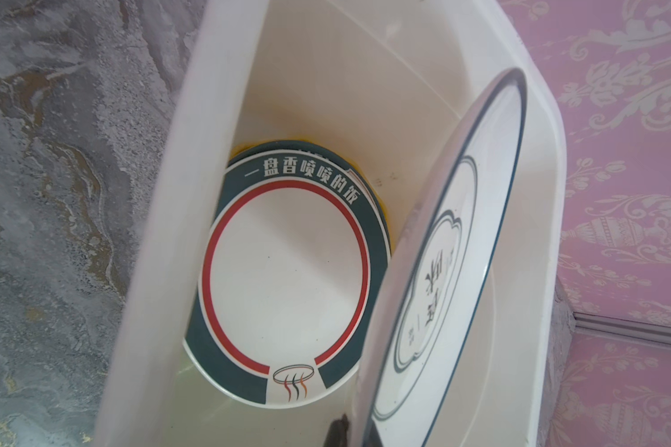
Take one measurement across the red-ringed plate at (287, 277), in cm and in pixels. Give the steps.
Physical span ~ 18.7 cm
Edges: (258, 406), (324, 149)
Span in the image = sqrt((324 - 258)**2 + (406 - 149)**2) = 265 px
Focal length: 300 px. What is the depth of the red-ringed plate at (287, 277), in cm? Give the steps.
Depth = focal length * physical span / span in the image = 300 * 18.7 / 265 = 21.2 cm
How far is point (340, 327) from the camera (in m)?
0.263
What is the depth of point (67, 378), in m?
0.192
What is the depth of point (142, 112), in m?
0.211
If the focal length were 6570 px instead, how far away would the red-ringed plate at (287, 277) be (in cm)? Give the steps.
Depth = focal length * physical span / span in the image = 6570 * 18.7 / 265 = 463.6 cm
